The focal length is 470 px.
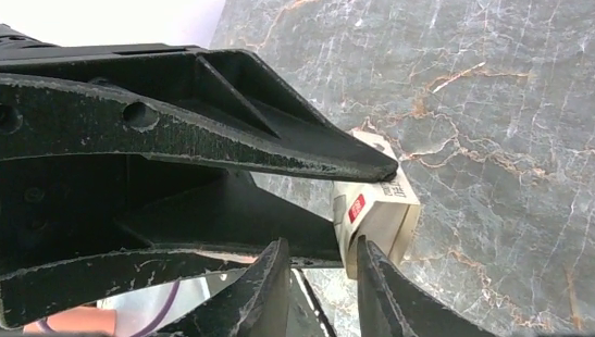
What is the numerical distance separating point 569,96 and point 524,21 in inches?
1.83

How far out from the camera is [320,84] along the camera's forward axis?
1.185 feet

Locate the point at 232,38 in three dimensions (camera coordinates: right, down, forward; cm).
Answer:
(-7.8, -15.7, 58.9)

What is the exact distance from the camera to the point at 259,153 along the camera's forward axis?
14.4 cm

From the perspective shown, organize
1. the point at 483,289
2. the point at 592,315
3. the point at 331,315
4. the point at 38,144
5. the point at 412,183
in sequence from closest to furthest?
the point at 38,144, the point at 592,315, the point at 483,289, the point at 412,183, the point at 331,315

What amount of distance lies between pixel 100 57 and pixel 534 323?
0.175 metres

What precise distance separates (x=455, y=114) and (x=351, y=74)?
10.9 centimetres

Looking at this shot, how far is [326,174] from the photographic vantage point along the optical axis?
0.148m

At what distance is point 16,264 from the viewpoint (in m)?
0.146

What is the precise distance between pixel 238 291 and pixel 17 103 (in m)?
0.074

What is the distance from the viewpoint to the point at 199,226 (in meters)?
0.169

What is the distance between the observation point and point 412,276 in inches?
8.97

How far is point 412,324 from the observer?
7.9 cm

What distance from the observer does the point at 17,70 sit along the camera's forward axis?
0.128m

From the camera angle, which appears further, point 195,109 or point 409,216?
point 195,109

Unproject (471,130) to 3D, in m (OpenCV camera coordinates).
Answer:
(0.082, -0.018, 0.218)

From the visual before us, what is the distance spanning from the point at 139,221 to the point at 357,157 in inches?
3.14

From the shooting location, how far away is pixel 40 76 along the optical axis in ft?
0.440

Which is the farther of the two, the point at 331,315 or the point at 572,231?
the point at 331,315

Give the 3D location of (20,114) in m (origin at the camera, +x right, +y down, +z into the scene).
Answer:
(-0.069, -0.013, 0.123)

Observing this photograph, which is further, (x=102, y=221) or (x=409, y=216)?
(x=102, y=221)

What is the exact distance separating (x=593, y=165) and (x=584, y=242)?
0.092ft

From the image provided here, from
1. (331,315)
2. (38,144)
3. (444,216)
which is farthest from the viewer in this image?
(331,315)
